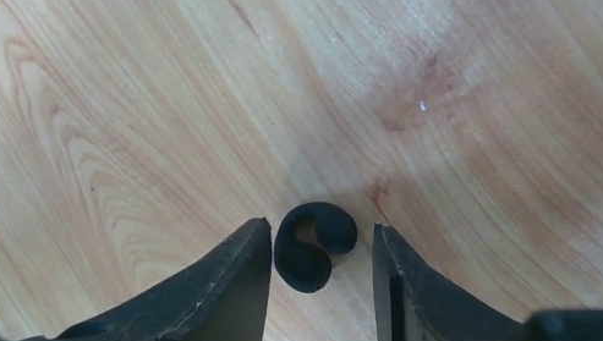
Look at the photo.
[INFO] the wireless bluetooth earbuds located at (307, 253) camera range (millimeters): 154
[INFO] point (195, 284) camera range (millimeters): 100
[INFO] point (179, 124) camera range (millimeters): 174
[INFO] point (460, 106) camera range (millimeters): 135
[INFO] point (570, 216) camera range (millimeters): 129
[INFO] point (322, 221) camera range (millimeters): 152
